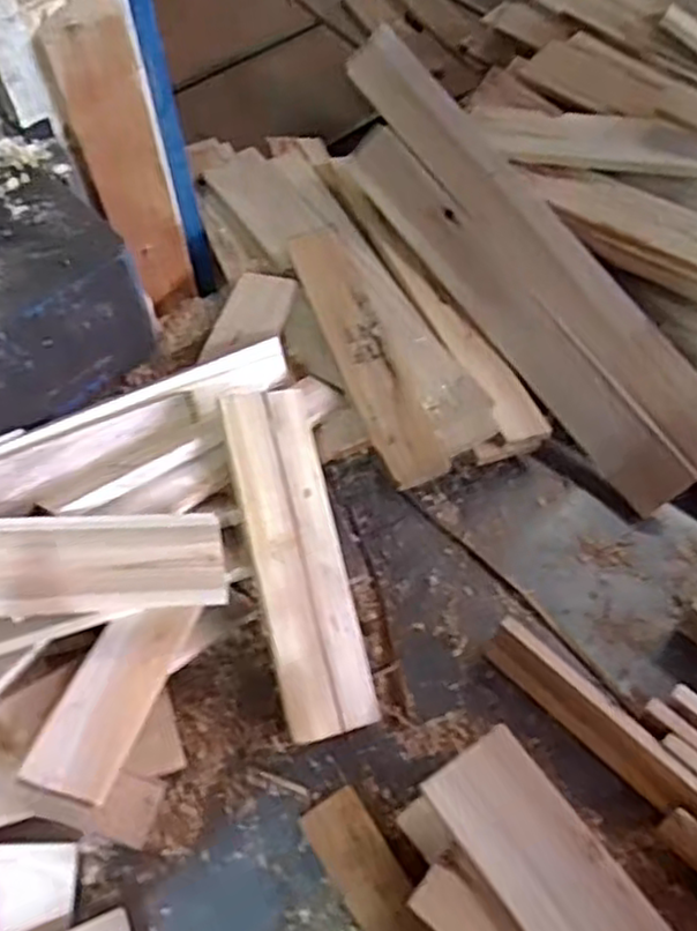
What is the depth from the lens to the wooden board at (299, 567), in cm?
69.5
